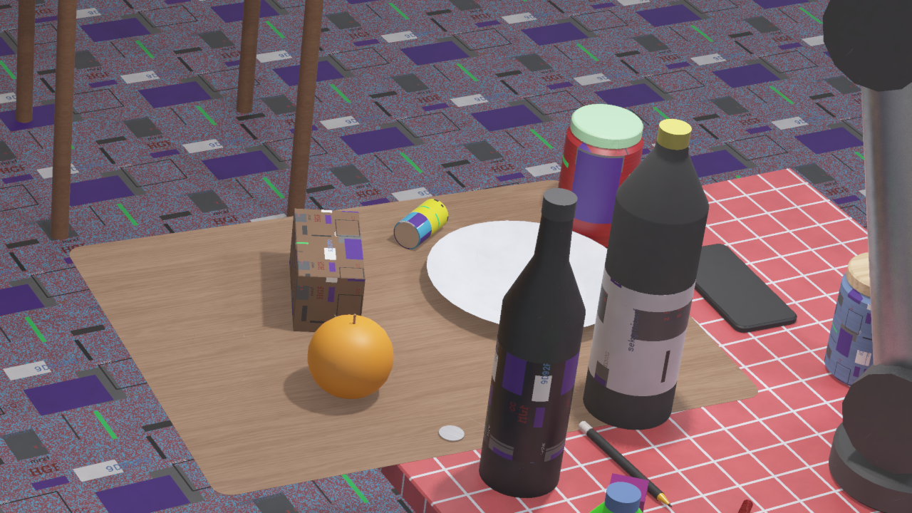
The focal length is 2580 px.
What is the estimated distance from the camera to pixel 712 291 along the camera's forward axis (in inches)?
107.00

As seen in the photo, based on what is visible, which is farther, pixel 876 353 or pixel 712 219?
pixel 712 219

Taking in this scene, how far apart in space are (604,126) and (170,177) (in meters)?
1.633

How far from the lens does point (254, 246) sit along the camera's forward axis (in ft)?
8.891

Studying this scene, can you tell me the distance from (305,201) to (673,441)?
1.729 metres

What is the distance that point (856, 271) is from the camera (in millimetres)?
2562

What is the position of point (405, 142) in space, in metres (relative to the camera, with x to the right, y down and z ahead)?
(-0.086, -0.196, 4.426)

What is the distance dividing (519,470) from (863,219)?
211.8 cm

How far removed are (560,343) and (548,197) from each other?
13.7 cm

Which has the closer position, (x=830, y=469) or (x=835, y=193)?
(x=830, y=469)

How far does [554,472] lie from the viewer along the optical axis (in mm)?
2385

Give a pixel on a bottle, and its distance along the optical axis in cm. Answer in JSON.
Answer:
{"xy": [535, 363], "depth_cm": 230.5}

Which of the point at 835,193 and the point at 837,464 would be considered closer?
the point at 837,464

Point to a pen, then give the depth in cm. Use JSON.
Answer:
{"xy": [621, 461], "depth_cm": 243.5}

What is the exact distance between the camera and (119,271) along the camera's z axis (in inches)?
103.95

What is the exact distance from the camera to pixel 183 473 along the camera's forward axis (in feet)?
11.638

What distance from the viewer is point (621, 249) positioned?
241.0 cm

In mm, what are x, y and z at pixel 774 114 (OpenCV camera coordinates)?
(576, -257, 4666)

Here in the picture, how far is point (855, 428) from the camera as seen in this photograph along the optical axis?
2413 millimetres
